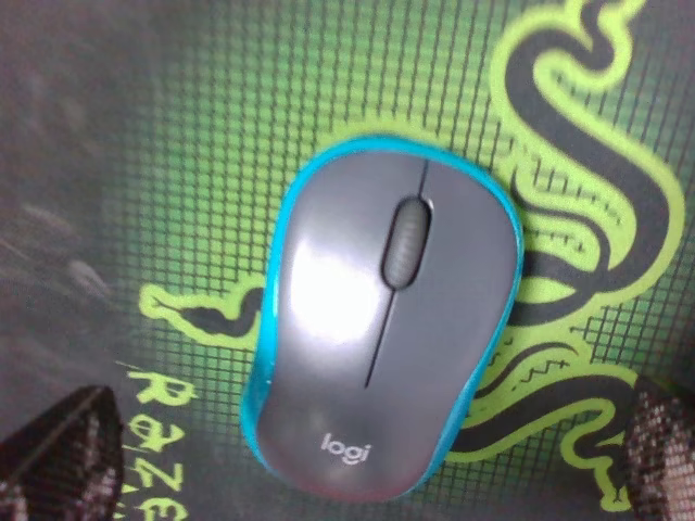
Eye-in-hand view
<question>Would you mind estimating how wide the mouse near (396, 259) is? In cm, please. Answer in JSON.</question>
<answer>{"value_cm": 5.5}</answer>
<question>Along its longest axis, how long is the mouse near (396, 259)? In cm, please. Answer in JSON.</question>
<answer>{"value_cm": 9.0}</answer>
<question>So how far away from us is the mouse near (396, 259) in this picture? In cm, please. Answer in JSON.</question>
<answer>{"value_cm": 14.5}</answer>
